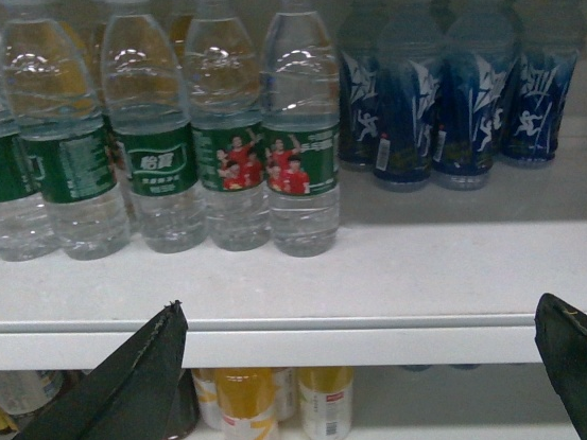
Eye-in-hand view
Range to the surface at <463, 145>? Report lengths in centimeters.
Looks like 46.2 cm.
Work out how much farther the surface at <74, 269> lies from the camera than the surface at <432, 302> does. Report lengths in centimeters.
About 6.2 cm further away.
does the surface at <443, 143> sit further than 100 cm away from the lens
No.
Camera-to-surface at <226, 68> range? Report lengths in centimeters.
I'd say 32.5 cm.
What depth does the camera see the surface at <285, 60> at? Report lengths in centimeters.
31.2 cm or so.
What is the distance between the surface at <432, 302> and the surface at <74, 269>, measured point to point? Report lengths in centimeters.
About 30.3 cm apart.
